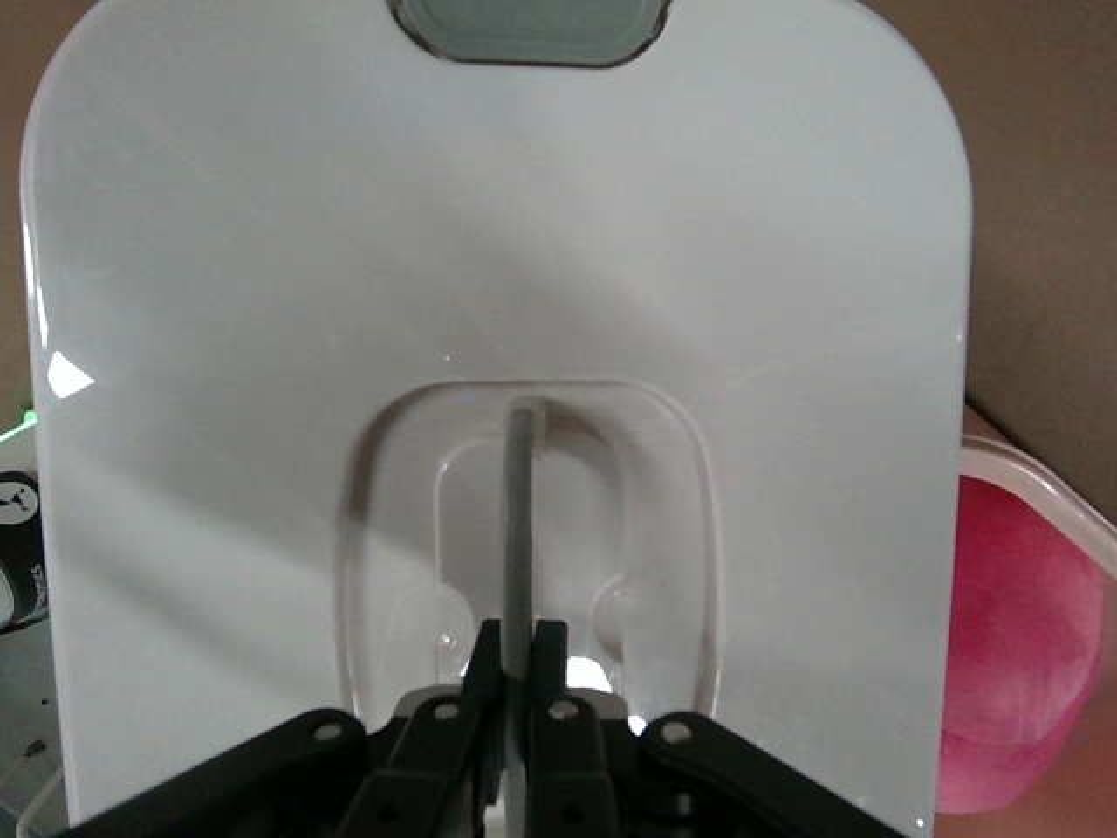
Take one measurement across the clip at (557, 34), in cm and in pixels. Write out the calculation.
Real span ≈ 6.0 cm
Opposite edges: (407, 34), (658, 34)
Span in the image = 658 - 407 = 251 px
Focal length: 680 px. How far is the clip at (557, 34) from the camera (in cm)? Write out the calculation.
Distance = focal length · real span / span in the image = 680 · 6.0 / 251 = 16.3 cm
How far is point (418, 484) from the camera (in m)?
0.181
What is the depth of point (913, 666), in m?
0.186
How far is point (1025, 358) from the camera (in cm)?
35.7
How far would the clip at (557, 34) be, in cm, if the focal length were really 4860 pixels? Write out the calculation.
Distance = focal length · real span / span in the image = 4860 · 6.0 / 251 = 116.2 cm
